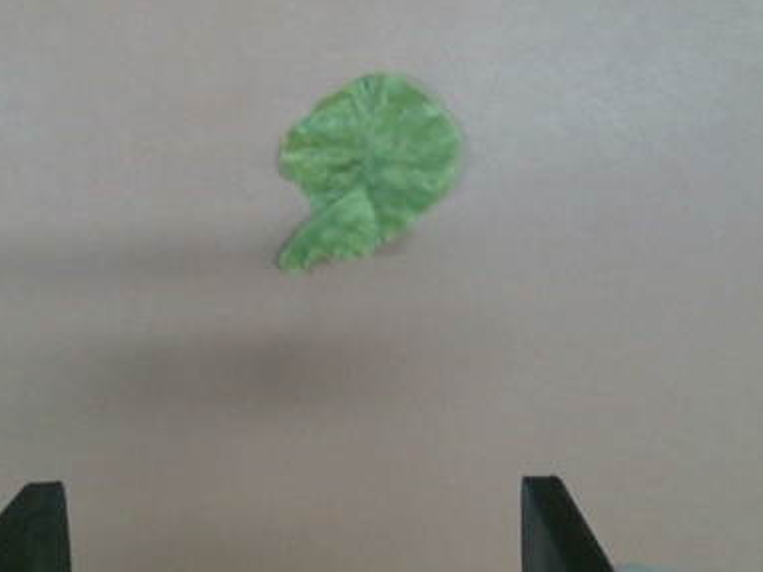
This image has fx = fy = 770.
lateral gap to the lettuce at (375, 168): right: 33mm
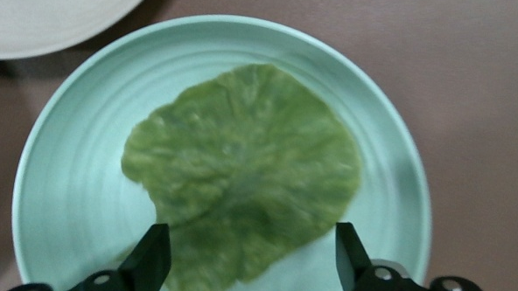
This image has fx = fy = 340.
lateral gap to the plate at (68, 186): left: 93mm
